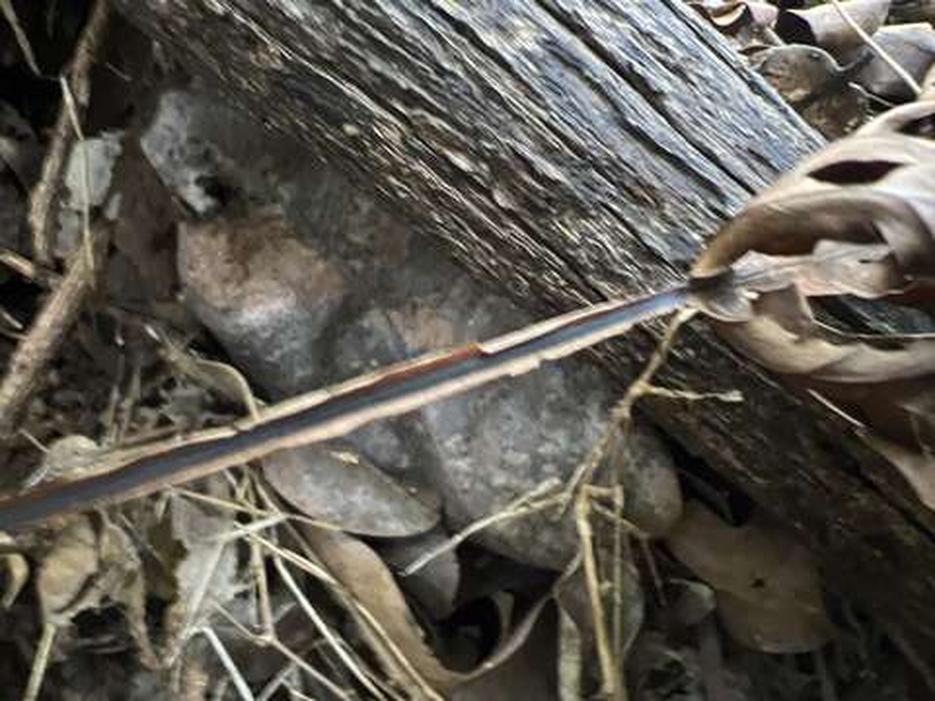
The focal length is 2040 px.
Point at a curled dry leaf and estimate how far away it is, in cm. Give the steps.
Location: (402, 622)
Edge pixels: (304, 532), (489, 670)
Size in the image = sqrt((489 - 304)**2 + (670 - 532)**2) = 231 px
Physical size ~ 6.4 cm
Distance = focal length * physical size / size in the image = 2040 * 6.4 / 231 = 56.5 cm
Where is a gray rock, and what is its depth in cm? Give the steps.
Location: (392, 320)
Edge pixels: (150, 145), (661, 526)
Size in the image = sqrt((661 - 150)**2 + (526 - 145)**2) = 637 px
Physical size ~ 18.2 cm
Distance = focal length * physical size / size in the image = 2040 * 18.2 / 637 = 58.3 cm
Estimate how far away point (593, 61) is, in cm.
51.2
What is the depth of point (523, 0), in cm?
51.1
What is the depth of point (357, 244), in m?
0.583
